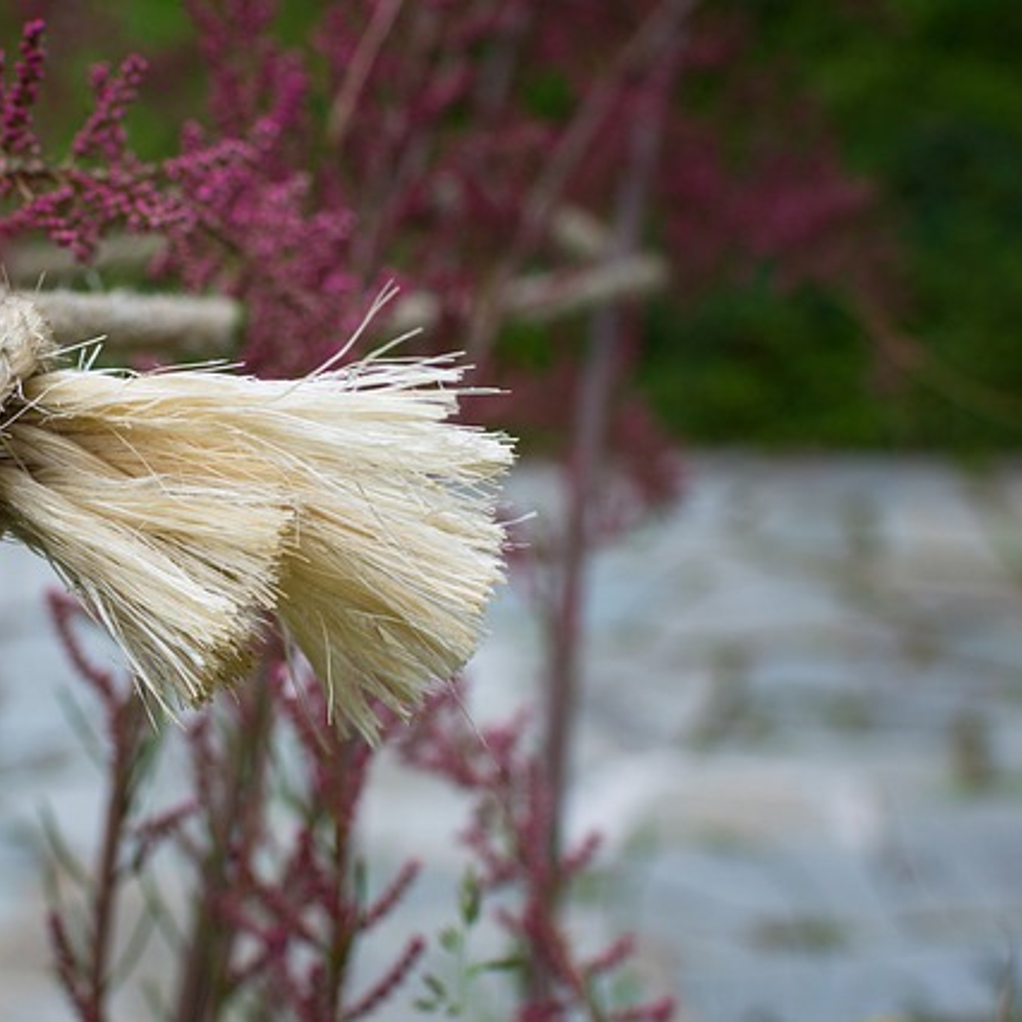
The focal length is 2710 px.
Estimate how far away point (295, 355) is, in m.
0.716
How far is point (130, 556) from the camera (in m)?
0.531
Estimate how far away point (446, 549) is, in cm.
54.3
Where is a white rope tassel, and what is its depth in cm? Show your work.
Position in the image: (336, 503)
Edge pixels: (44, 374), (484, 604)
Span in pixels = sqrt((484 - 44)**2 + (604 - 374)**2) = 496 px
Physical span ~ 10.0 cm
Depth = focal length * physical span / span in pixels = 2710 * 10.0 / 496 = 54.6 cm
